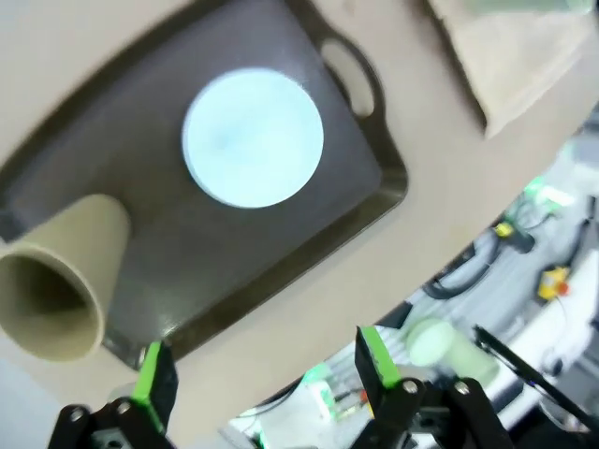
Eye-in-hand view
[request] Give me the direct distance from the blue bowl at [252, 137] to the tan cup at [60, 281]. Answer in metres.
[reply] 0.205 m.
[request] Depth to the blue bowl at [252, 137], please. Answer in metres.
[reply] 0.267 m.
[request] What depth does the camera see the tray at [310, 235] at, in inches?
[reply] 14.7 in.
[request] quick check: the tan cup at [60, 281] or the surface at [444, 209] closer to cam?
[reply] The tan cup at [60, 281].
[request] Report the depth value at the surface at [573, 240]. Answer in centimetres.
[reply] 79.1 cm.
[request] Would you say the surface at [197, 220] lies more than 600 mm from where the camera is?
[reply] No.
